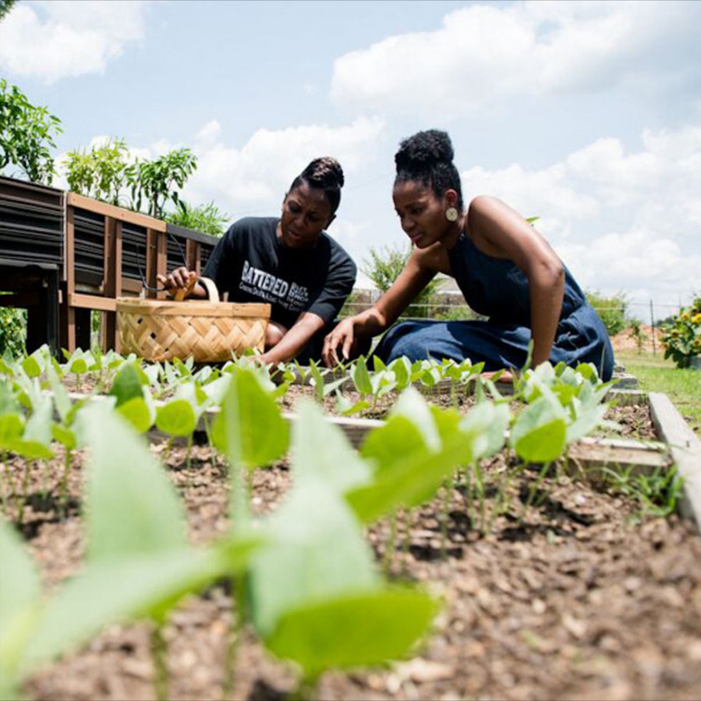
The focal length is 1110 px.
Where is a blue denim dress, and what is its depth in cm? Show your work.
Location: (503, 321)
Edge pixels: (392, 327), (604, 327)
Span in pixels = 604 - 392 = 212 px
Actual span ≈ 59.2 cm
Distance from the camera = focal length * actual span / span in pixels = 1110 * 59.2 / 212 = 310.0 cm
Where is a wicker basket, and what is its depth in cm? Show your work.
Location: (190, 326)
Edge pixels: (117, 326), (267, 324)
Span in pixels = sqrt((267 - 117)^2 + (326 - 324)^2) = 150 px
Actual span ≈ 39.5 cm
Distance from the camera = focal length * actual span / span in pixels = 1110 * 39.5 / 150 = 292.3 cm
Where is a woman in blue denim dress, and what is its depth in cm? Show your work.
Location: (480, 275)
Edge pixels: (394, 202), (608, 378)
Span in pixels = sqrt((608 - 394)^2 + (378 - 202)^2) = 277 px
Actual span ≈ 76.5 cm
Distance from the camera = focal length * actual span / span in pixels = 1110 * 76.5 / 277 = 306.6 cm
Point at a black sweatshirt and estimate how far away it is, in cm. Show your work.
Location: (282, 271)
Edge pixels: (211, 253), (350, 289)
Span in pixels = sqrt((350 - 211)^2 + (289 - 253)^2) = 144 px
Actual span ≈ 45.4 cm
Distance from the camera = focal length * actual span / span in pixels = 1110 * 45.4 / 144 = 350.0 cm
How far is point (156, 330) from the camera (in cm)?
289.7
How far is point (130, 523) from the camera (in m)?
1.354
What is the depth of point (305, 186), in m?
3.231
